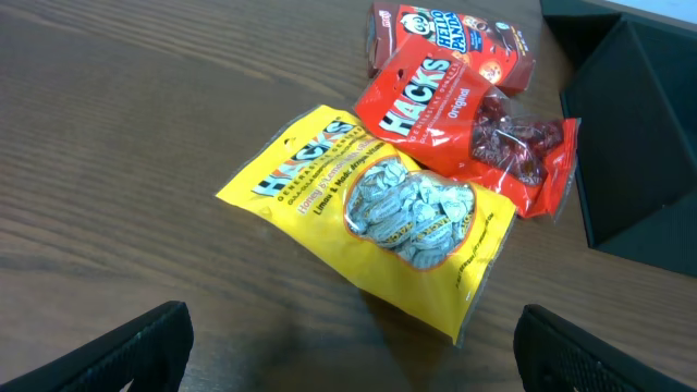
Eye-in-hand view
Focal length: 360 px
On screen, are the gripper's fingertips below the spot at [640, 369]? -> no
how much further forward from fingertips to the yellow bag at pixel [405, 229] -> 4 inches
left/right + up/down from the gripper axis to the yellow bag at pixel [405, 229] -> right: 1 inch, down: 1 inch
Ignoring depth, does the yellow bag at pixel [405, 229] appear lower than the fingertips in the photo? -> no
